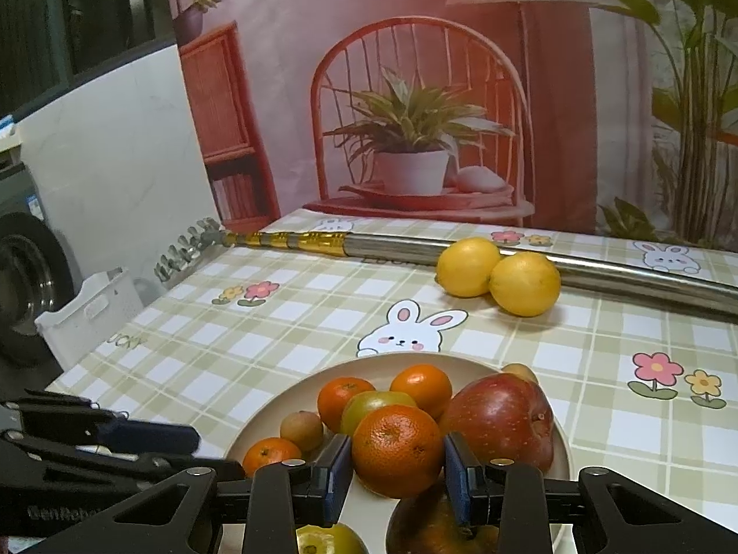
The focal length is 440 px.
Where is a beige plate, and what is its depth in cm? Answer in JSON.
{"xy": [367, 513], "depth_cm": 22.7}
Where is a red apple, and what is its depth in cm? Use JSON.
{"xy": [503, 413], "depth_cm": 19.7}
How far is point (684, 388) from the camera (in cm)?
26.2
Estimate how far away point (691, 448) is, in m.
0.221
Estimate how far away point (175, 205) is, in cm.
125.8
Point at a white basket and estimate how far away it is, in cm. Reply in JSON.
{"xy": [106, 301], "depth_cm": 105.5}
